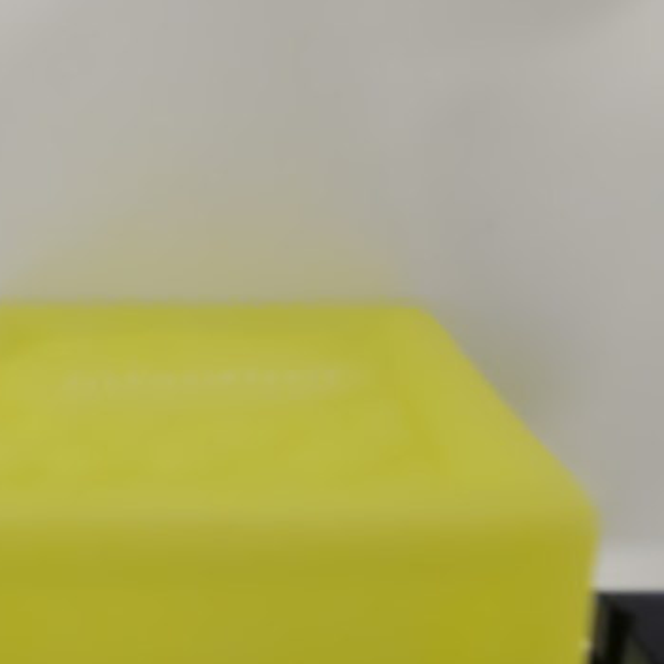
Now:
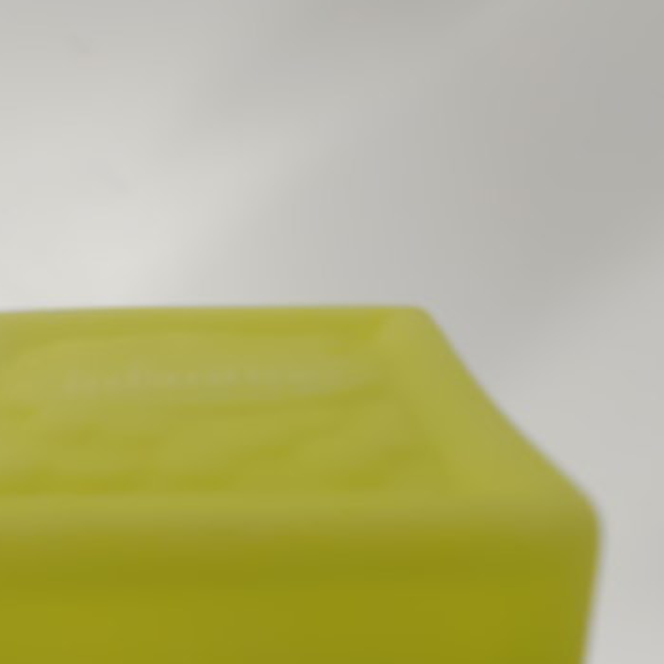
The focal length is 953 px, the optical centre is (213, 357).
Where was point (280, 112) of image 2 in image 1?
[377, 234]
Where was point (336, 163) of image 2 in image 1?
[544, 380]
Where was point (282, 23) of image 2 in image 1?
out of view
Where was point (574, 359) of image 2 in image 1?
out of view
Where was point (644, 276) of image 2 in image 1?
out of view
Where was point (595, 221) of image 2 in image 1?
out of view
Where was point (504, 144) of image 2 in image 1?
out of view
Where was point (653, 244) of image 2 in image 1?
out of view
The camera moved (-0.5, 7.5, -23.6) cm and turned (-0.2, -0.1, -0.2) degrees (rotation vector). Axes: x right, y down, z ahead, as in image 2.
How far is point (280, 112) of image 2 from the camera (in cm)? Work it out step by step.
In image 1: (377, 234)
Lens distortion: small
Corrected for the turn = (377, 234) rotated by (0.2, 0.1, 0.2) degrees = (379, 231)
Parallax in y = 231 - 112 = 119 px
Pixels from centre = 231 - 357 = -126 px
Depth = (focal length · move down - pixels from centre · move ahead) / parallax = (953 · 7.5 - (-126) · (-23.6)) / 119 = (7147.5 - 2973.6) / 119 = 4173.9 / 119 = 35.1 cm
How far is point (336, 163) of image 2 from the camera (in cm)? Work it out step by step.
In image 1: (544, 380)
Lens distortion: small
Corrected for the turn = (544, 380) rotated by (0.2, 0.1, 0.2) degrees = (546, 378)
Parallax in y = 378 - 163 = 215 px
Pixels from centre = 378 - 357 = 21 px
Depth = (focal length · move down - pixels from centre · move ahead) / parallax = (953 · 7.5 - 21 · (-23.6)) / 215 = (7147.5 - (-495.6)) / 215 = 7643.1 / 215 = 35.5 cm
